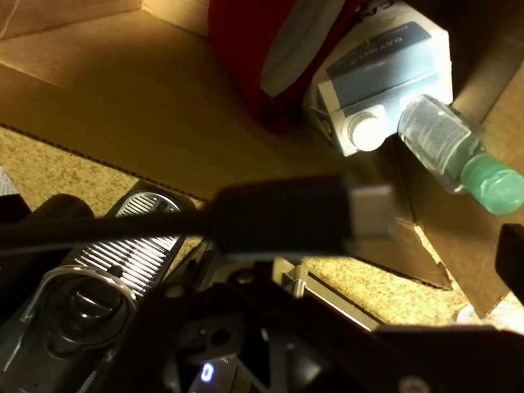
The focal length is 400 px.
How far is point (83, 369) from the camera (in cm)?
45.2
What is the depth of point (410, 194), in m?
0.31
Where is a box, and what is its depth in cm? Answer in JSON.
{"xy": [95, 75], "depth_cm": 26.4}
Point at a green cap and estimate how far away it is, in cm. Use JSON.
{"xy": [495, 184], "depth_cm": 19.3}
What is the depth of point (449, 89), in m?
0.28
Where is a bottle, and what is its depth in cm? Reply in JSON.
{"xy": [435, 131], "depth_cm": 24.2}
